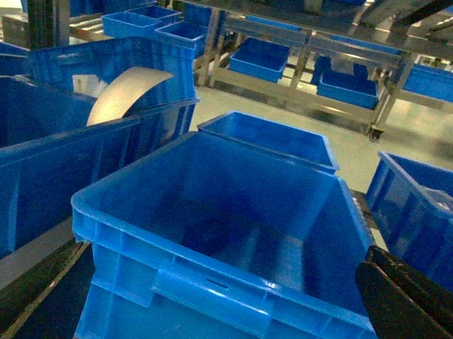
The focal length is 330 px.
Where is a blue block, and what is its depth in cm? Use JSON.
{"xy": [301, 147], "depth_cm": 103.2}
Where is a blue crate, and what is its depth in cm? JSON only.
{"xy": [410, 192], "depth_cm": 70.8}
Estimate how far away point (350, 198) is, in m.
0.53
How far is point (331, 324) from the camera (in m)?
0.26
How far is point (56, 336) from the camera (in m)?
0.08
